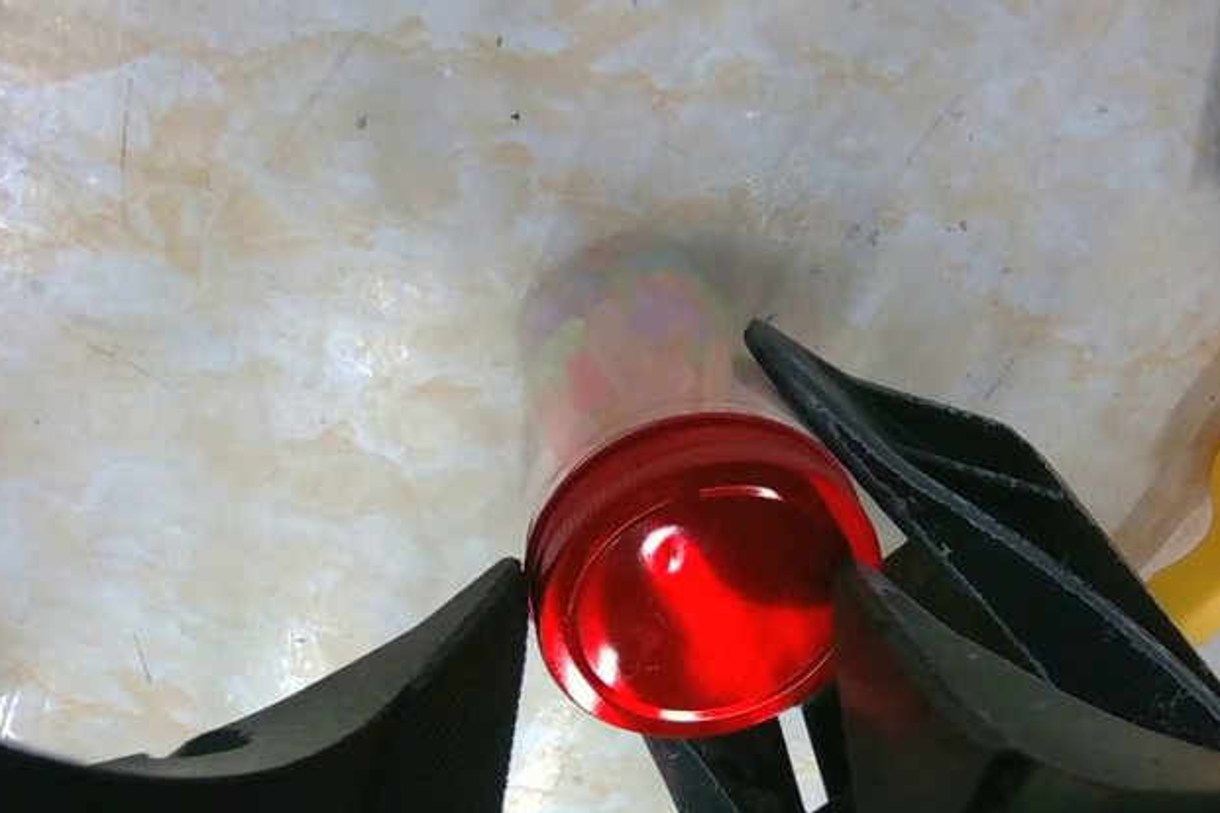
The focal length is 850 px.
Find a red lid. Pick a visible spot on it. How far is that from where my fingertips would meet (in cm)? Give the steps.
Where the fingertips would meet: pixel (681, 582), depth ≈ 14.9 cm
Red lid: pixel (700, 529), depth ≈ 13.8 cm
Ahead = object depth - fingertip depth = 13.8 - 14.9 = -1.1 cm
Right of the fingertips ≈ 0.3 cm
Down from the fingertips ≈ -1.0 cm
Straight-line distance = sqrt(ahead^2 + right^2 + down^2) = sqrt((-1.1)^2 + 0.3^2 + (-1.0)^2) = 1.5 cm
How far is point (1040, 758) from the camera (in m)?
0.07
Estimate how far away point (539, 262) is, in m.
0.23
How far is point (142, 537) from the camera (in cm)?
25.3
